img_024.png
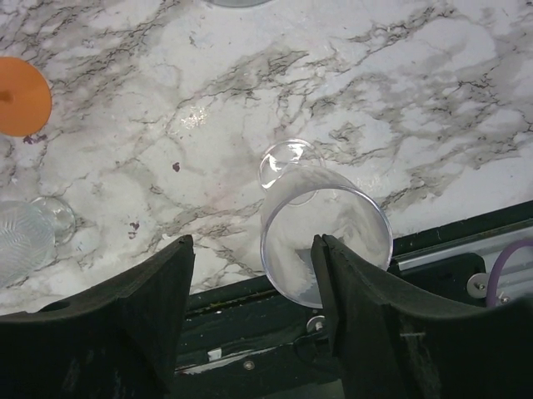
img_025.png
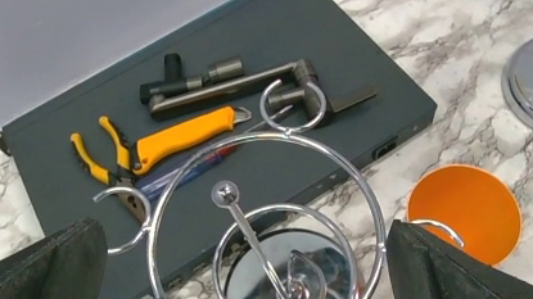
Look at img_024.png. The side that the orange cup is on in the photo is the left.
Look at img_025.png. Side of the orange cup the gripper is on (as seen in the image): left
